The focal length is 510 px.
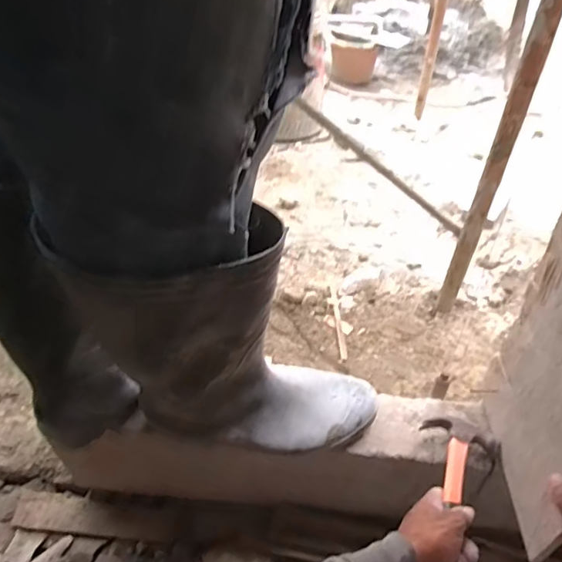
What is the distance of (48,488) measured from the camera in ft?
2.77

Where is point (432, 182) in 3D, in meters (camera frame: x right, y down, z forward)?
(0.498, -0.317, 1.638)

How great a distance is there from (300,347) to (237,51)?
2.841 ft

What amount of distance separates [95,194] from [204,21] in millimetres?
115

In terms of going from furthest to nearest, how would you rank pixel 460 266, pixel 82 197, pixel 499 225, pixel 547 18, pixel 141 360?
pixel 499 225
pixel 460 266
pixel 547 18
pixel 141 360
pixel 82 197

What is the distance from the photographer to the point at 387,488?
0.69m

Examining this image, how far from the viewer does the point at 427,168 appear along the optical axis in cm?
171.7

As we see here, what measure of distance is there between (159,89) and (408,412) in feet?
1.77

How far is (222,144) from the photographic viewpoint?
297 mm

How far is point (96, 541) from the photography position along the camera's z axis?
0.77m

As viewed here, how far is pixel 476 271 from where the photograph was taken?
4.210 ft

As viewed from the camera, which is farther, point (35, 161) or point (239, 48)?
point (35, 161)

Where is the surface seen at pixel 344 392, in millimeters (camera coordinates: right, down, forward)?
(85, 146, 643)

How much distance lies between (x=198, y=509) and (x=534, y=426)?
0.53m

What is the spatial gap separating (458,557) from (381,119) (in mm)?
1842

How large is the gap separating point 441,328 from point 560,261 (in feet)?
2.18

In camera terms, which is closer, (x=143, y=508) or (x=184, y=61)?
(x=184, y=61)

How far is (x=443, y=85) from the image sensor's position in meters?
2.46

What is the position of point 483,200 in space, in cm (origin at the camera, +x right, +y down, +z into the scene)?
(41.1, -16.0, 99.7)

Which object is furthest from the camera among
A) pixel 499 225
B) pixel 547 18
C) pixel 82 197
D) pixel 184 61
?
pixel 499 225

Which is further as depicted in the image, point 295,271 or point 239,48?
point 295,271

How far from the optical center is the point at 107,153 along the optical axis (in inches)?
11.69

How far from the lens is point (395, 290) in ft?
4.10
